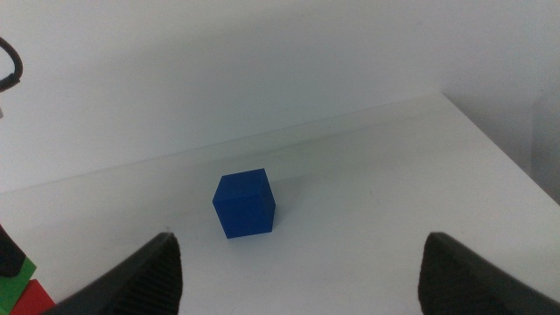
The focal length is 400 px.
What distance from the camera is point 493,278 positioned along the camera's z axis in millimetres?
88

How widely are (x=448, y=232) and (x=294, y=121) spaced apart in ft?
1.115

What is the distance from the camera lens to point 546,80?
573mm

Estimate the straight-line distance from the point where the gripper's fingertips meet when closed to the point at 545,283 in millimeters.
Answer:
273

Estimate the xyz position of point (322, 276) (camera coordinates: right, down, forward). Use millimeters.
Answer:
(38, 107, 354)

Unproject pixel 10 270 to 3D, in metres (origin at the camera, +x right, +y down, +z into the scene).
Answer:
(-0.218, 0.092, 0.320)

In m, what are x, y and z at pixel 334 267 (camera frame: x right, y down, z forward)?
(0.050, 0.101, 0.361)

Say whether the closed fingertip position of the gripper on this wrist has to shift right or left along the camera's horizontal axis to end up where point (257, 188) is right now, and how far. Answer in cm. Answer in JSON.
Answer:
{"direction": "left", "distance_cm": 2.9}

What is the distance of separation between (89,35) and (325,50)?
0.348 m

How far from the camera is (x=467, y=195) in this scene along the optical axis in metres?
0.403

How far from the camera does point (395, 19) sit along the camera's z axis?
0.570 m

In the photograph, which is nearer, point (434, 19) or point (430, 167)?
point (430, 167)

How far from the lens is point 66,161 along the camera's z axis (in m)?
0.692

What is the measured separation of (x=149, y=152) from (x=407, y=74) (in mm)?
443

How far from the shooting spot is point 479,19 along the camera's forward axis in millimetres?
568

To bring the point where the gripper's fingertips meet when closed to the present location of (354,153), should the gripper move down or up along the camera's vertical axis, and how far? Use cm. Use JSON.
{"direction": "up", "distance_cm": 3.6}

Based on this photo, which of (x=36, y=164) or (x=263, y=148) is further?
(x=36, y=164)

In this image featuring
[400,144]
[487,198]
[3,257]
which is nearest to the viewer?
[3,257]

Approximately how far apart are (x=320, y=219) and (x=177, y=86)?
337 millimetres

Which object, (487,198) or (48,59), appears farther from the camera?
(48,59)

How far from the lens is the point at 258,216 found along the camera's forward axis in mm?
409

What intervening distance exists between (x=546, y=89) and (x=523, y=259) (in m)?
0.367

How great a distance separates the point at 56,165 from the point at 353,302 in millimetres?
595

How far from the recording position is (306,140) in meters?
0.595

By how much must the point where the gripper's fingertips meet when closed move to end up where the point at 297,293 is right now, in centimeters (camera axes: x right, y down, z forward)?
(0.8, 8.8, 22.7)

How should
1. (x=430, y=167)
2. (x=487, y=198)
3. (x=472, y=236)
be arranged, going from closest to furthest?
1. (x=472, y=236)
2. (x=487, y=198)
3. (x=430, y=167)

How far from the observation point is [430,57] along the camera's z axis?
0.597 meters
